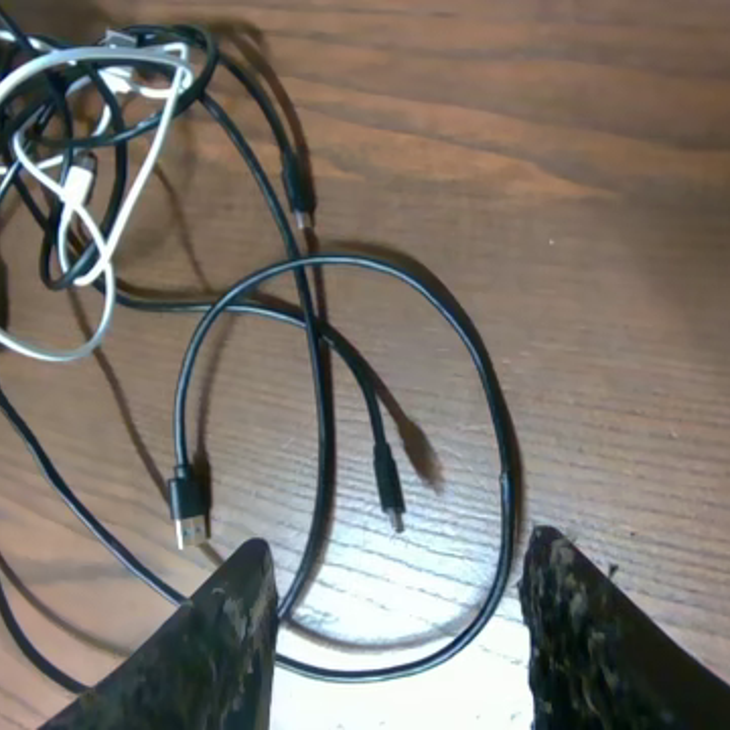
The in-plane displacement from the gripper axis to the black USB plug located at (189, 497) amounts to 0.08 m to the left and 0.10 m down.
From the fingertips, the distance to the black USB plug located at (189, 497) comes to 0.21 m.
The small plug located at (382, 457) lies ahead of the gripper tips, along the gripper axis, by 0.15 m.
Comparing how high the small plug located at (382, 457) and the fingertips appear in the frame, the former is higher.
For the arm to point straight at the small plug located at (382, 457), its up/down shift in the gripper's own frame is 0.07 m down.
